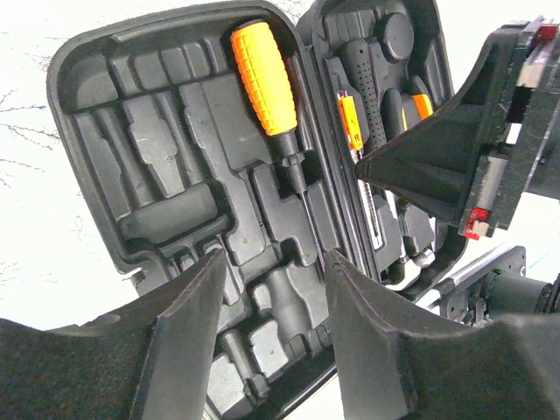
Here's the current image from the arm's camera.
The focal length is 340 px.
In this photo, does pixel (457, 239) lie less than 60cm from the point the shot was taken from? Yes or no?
yes
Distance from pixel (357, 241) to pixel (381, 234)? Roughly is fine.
That's roughly 3cm.
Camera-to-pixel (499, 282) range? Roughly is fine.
About 41cm.
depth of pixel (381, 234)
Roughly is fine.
Somewhere near 28cm.
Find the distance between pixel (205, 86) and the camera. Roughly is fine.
I'd estimate 19cm.
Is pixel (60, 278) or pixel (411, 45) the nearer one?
pixel (60, 278)
